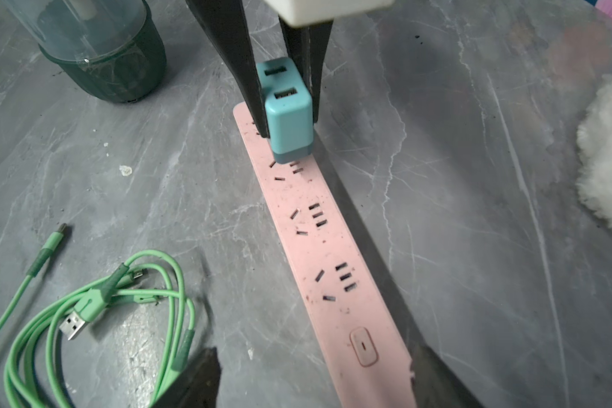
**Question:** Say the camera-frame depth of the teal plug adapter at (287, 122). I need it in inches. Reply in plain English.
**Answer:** The distance between the lens and the teal plug adapter at (287, 122) is 6.2 in.

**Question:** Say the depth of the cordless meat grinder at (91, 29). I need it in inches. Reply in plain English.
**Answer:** The distance between the lens and the cordless meat grinder at (91, 29) is 8.5 in.

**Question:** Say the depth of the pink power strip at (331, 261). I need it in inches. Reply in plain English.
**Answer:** The distance between the lens and the pink power strip at (331, 261) is 6.9 in.

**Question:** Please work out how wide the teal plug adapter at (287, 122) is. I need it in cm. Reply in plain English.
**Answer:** The teal plug adapter at (287, 122) measures 2.5 cm across.

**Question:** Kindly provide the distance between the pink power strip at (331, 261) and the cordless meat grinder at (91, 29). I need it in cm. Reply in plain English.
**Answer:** The real-world distance between the pink power strip at (331, 261) and the cordless meat grinder at (91, 29) is approximately 23.8 cm.

